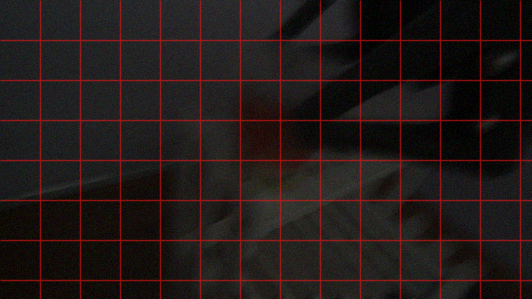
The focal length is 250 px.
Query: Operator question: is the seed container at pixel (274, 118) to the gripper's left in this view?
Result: No
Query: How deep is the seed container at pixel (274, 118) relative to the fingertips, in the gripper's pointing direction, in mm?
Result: Roughly 54 millimeters
